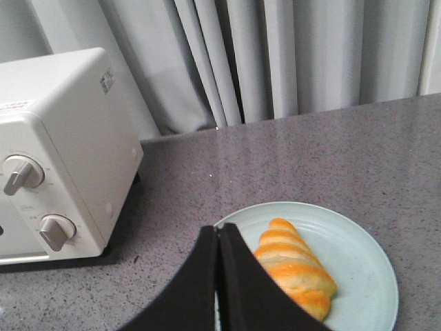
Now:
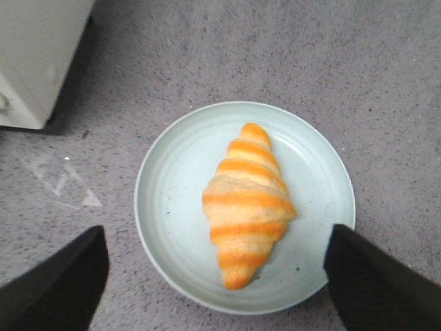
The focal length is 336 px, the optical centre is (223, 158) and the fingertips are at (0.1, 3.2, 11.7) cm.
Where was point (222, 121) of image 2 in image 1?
[250, 223]
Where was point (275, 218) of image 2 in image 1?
[313, 286]
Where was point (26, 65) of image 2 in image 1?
[92, 200]
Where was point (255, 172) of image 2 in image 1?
[284, 249]
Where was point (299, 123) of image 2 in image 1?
[318, 210]
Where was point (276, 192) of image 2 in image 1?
[308, 262]
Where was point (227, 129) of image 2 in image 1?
[257, 229]
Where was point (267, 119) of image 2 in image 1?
[290, 215]
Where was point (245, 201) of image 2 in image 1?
[279, 273]
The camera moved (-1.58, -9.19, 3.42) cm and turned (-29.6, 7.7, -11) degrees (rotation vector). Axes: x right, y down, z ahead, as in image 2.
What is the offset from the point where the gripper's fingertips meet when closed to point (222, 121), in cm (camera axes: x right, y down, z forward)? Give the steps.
Same point in image 1: (250, 223)
Lens distortion: small
Without the rotation = (250, 223) rotated by (29.6, -7.7, 11) degrees = (208, 45)
Shift in y = 45 - 121 = -76 px
Pixels from centre = 45 - 158 = -113 px
Depth = (focal length × move down - pixels from centre × move ahead) / shift = (336 × (-9.19) - (-113) × 3.42) / (-76) = (-3087.84 - (-386.46)) / (-76) = -2701.38 / (-76) = 35.5 cm
Right of the camera = (x - centre x) × depth / focal length = (222 - 223) × 35.5 / 336 = -0.1 cm
Down from the camera = (y - centre y) × depth / focal length = (121 - 158) × 35.5 / 336 = -3.9 cm
Offset = (right, down, depth) - fingertips = (-0.1, -3.9, 35.5) - (0.1, 3.2, 11.7) = (-0.2, -7.1, 23.8) cm
Between the fingers? no
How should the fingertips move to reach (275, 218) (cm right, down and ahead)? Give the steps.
Same point in image 1: (313, 286)
Lens distortion: small
Without the rotation = (313, 286) rotated by (29.6, -7.7, 11) degrees = (254, 116)
Shift in y = 116 - 218 = -102 px
Pixels from centre = 116 - 158 = -42 px
Depth = (focal length × move down - pixels from centre × move ahead) / shift = (336 × (-9.19) - (-42) × 3.42) / (-102) = (-3087.84 - (-143.64)) / (-102) = -2944.2 / (-102) = 28.9 cm
Right of the camera = (x - centre x) × depth / focal length = (275 - 223) × 28.9 / 336 = 4.5 cm
Down from the camera = (y - centre y) × depth / focal length = (218 - 158) × 28.9 / 336 = 5.2 cm
Offset = (right, down, depth) - fingertips = (4.5, 5.2, 28.9) - (0.1, 3.2, 11.7) = (4.4, 2.0, 17.2) cm
Between the fingers? no
